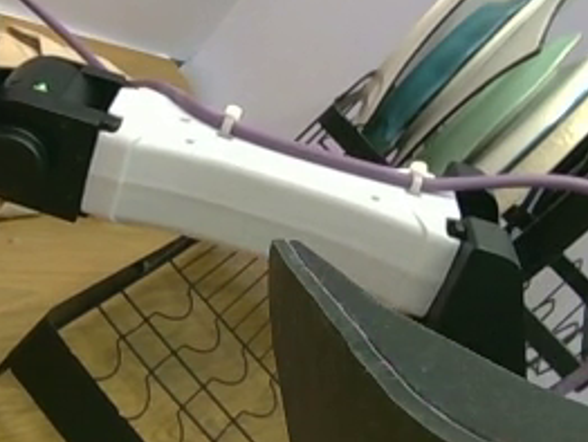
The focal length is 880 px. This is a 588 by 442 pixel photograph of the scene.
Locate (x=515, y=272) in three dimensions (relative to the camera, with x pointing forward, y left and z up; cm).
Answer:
(42.1, -9.7, -2.2)

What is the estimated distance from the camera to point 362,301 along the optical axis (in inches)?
4.60

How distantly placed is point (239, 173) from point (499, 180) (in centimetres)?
13.7

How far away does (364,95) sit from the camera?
66.6 cm

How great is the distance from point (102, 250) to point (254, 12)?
0.500 meters

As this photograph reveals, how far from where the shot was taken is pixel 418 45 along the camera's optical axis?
632 millimetres

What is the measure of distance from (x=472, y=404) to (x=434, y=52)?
0.580 m

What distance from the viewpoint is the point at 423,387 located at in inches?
3.51

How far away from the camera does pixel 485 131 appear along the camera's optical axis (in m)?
0.635

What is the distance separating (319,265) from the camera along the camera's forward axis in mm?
133

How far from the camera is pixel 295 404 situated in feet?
0.434

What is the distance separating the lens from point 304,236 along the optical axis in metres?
0.428

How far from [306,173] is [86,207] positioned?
107mm

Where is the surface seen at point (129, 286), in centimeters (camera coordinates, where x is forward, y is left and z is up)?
(72.8, 13.8, -5.4)

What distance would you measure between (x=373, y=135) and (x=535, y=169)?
11.1cm

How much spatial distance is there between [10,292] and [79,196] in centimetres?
27.4

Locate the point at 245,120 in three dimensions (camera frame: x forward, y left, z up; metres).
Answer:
(1.162, 0.065, 0.134)

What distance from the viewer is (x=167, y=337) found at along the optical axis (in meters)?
0.725
